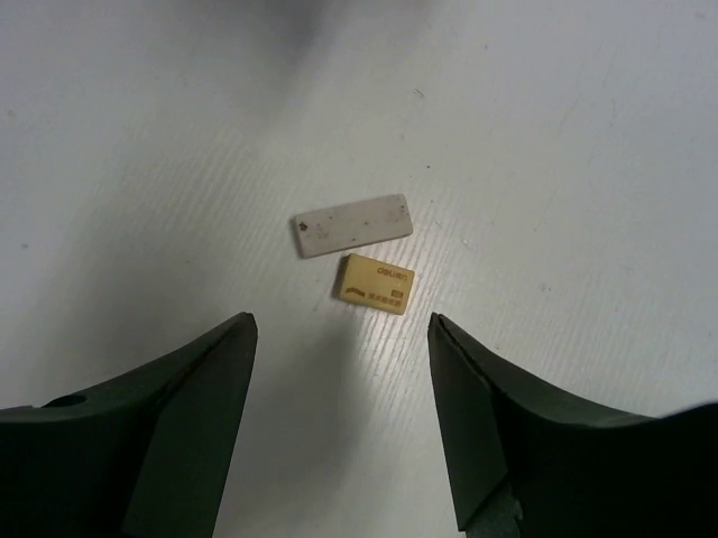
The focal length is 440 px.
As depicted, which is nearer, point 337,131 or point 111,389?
point 111,389

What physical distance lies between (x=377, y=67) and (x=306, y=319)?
133 mm

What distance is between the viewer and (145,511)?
0.075 metres

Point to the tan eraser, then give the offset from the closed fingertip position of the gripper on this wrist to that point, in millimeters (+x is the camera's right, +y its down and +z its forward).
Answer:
(376, 283), offset (14, -13, 55)

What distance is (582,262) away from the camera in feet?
0.778

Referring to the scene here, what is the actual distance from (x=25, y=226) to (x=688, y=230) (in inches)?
13.44

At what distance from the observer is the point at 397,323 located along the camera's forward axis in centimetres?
21.7

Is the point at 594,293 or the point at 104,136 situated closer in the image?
the point at 104,136

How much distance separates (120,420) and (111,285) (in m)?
0.149

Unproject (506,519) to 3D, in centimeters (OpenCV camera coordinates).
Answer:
(2.6, 4.2, 7.5)

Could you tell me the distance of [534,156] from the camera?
0.236 m

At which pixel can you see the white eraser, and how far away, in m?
[351,224], 0.205 m

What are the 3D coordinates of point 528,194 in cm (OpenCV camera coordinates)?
(9.1, -4.3, 23.4)

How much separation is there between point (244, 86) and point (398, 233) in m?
0.103

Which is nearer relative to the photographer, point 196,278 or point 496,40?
point 196,278

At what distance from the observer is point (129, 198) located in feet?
0.650

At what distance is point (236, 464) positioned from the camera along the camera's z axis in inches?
7.83

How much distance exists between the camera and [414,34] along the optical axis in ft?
0.748

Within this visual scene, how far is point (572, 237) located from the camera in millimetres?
237
